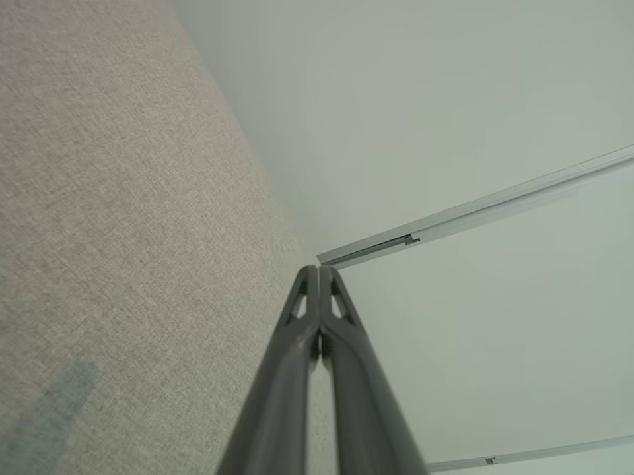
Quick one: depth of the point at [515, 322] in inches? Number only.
32.7
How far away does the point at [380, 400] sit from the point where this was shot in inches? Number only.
2.3
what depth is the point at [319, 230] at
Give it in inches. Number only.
30.3
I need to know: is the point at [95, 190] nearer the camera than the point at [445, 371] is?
yes
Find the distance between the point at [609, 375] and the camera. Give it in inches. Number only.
34.0
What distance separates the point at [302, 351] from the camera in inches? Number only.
2.9
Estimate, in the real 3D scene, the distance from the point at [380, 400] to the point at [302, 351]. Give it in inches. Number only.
0.8
